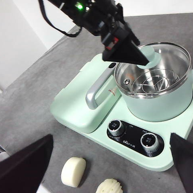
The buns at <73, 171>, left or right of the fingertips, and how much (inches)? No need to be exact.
Estimate: 3in to the left.
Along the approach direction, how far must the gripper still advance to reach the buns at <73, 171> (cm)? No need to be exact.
About 21cm along the axis.
